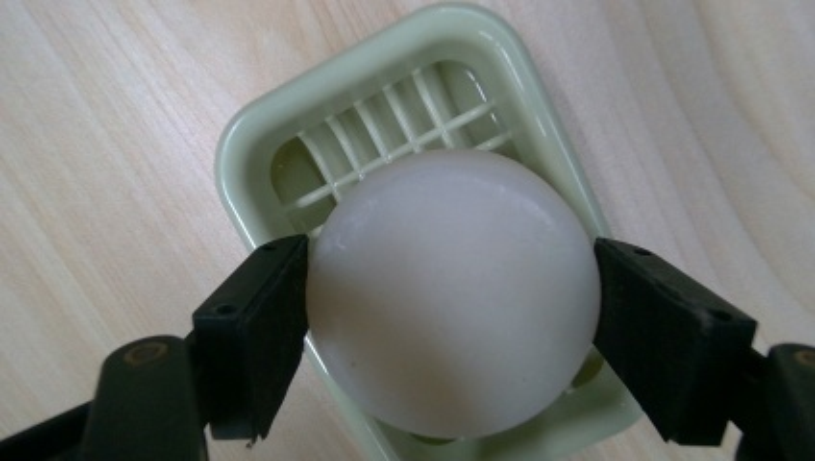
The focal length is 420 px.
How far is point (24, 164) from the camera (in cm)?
14.0
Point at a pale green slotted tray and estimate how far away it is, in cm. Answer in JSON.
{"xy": [433, 87], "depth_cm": 11.9}
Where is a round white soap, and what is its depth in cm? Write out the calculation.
Pixel: (454, 292)
Opposite edges: (308, 294), (598, 294)
Size in the image = 598 - 308 = 290 px
Actual size ≈ 5.6 cm
Distance = focal length × actual size / size in the image = 420 × 5.6 / 290 = 8.1 cm
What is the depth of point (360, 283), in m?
0.08
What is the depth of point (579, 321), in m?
0.08
